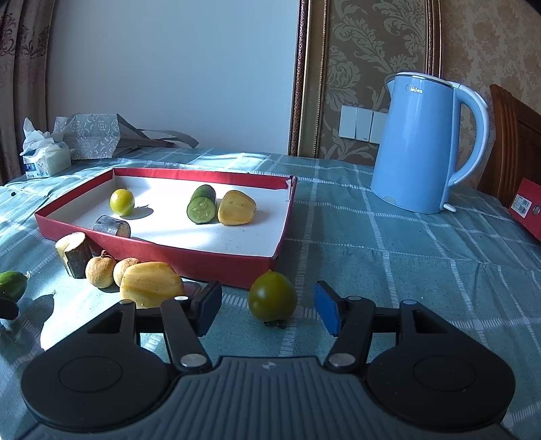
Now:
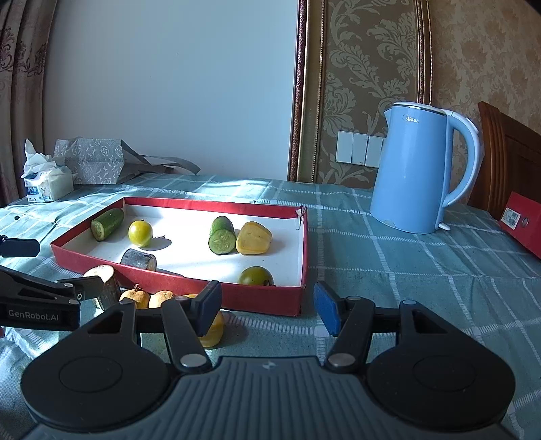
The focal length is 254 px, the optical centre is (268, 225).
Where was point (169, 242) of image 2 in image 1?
[151, 211]
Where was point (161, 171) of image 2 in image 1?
[160, 145]
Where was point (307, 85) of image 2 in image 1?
[309, 58]
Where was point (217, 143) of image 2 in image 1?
[217, 117]
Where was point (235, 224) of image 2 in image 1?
[218, 194]
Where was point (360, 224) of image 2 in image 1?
[358, 199]
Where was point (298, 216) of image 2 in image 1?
[287, 186]
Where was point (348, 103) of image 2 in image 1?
[352, 77]
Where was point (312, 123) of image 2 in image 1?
[314, 97]
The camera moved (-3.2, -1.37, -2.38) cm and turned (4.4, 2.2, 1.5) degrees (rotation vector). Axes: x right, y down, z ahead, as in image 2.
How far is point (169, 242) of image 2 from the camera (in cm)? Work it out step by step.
Match in image 1: (151, 211)
Lens distortion: too large to triangulate
Estimated depth ≈ 32.8 cm
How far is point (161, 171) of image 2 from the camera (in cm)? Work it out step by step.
Match in image 1: (160, 145)
Lens distortion: too large to triangulate
Estimated depth ≈ 68.1 cm
